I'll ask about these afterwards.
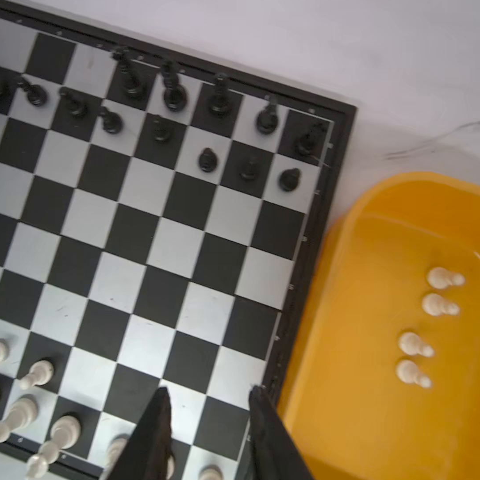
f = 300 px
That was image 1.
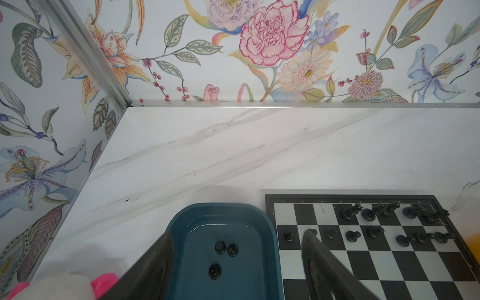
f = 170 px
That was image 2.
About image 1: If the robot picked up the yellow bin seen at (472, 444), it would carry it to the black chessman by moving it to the left in the frame.
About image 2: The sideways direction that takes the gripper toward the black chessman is right.
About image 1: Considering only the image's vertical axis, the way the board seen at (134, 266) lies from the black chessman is down.
